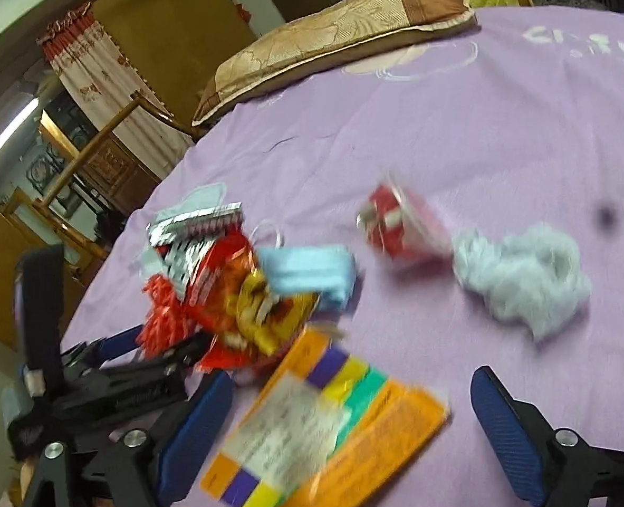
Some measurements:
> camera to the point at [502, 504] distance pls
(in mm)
The point at [502, 504] sits about 82 mm away.
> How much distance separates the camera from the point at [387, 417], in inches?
Its depth is about 4.4 in.
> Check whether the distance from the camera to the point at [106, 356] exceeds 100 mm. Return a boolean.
True
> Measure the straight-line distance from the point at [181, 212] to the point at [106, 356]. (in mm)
Somewhere around 229 mm.
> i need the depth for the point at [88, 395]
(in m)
Around 0.121 m.
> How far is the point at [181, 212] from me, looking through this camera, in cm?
Its depth is about 40.3 cm.
